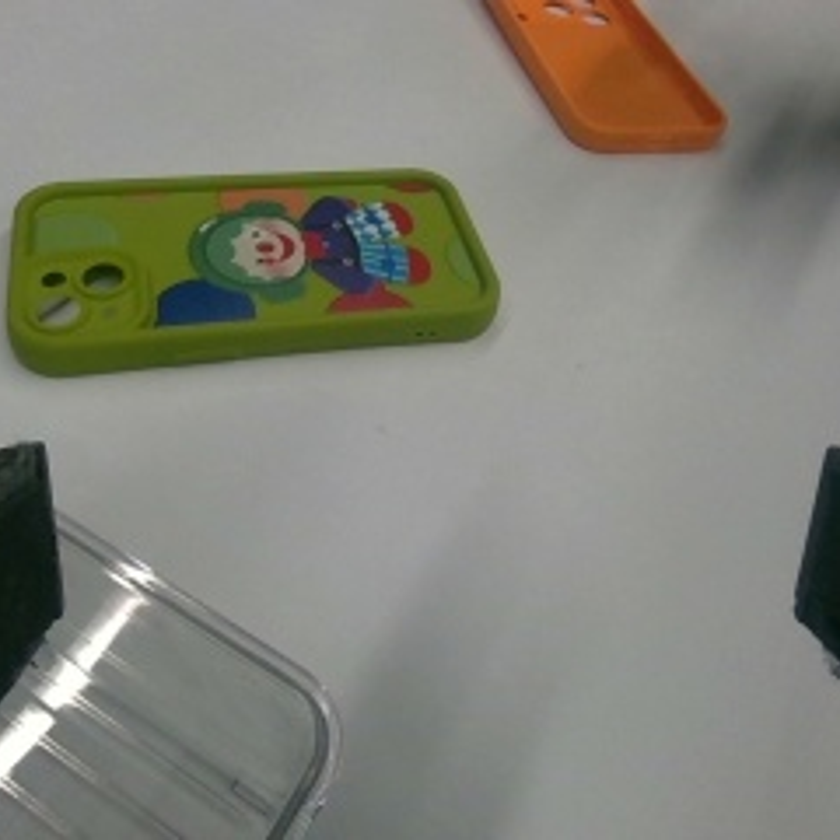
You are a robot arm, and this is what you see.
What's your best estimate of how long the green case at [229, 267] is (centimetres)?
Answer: 14.7 centimetres.
